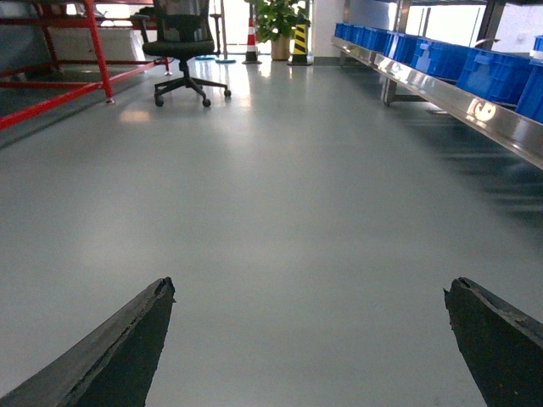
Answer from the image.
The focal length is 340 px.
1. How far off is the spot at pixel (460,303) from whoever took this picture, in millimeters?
91 millimeters
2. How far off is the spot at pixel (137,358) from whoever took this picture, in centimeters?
8.1 centimeters
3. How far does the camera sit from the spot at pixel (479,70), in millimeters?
1323 millimeters
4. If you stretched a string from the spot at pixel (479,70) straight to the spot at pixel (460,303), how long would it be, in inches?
61.2 inches
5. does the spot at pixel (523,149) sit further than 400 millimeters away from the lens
yes
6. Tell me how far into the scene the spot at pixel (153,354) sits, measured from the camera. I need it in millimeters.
89 millimeters
